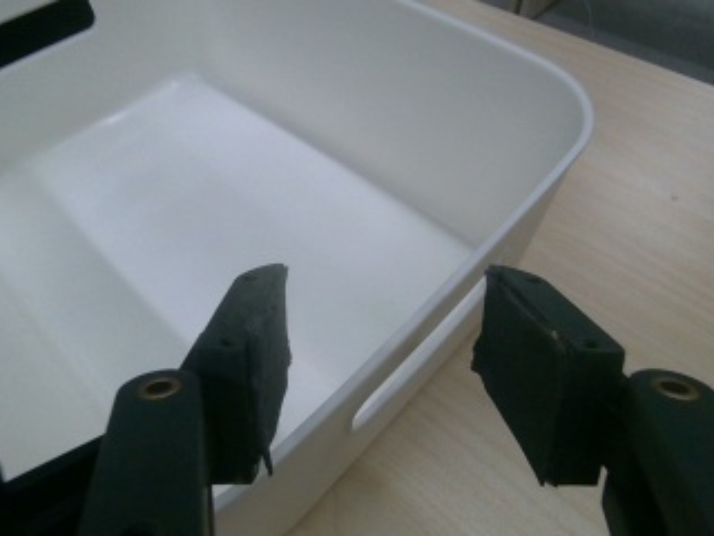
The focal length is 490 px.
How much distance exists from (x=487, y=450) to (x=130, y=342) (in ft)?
0.55

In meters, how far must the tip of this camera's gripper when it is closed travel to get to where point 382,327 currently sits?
0.12

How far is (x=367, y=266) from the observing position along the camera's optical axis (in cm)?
24.8

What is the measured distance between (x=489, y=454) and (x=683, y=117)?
255 millimetres

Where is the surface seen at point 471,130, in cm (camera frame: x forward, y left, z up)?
(22.6, -5.3, 6.4)

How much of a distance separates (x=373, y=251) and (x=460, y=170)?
0.06m

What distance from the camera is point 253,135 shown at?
0.30m

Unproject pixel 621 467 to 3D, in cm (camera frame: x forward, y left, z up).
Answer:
(6.9, -3.7, -2.8)

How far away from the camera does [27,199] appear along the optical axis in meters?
0.28

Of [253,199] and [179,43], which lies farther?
[179,43]

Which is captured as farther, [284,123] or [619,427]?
[284,123]

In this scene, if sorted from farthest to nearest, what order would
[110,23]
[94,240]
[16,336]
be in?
[110,23] > [94,240] > [16,336]

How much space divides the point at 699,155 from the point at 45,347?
36.8 centimetres

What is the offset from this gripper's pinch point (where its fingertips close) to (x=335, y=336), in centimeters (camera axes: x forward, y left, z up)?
(11.5, 1.5, -2.5)

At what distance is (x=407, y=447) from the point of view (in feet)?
0.62

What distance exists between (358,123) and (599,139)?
0.484 feet

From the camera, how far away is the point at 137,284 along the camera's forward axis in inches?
9.62

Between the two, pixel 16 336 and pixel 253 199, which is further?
pixel 253 199

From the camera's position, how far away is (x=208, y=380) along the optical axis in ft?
0.23

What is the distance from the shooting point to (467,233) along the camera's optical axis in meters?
0.25

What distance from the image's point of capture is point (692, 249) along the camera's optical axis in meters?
0.25

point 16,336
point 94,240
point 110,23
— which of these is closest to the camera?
point 16,336

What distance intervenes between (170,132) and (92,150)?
0.05 meters

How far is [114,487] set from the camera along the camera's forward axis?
0.164 feet

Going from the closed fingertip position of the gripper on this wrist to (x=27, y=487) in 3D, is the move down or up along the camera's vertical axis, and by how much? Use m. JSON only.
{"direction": "down", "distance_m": 0.021}

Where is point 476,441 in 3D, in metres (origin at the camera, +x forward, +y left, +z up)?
(0.190, -0.046, -0.067)

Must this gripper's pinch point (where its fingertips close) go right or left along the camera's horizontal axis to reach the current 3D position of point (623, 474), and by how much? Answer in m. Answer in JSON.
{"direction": "right", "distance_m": 0.032}
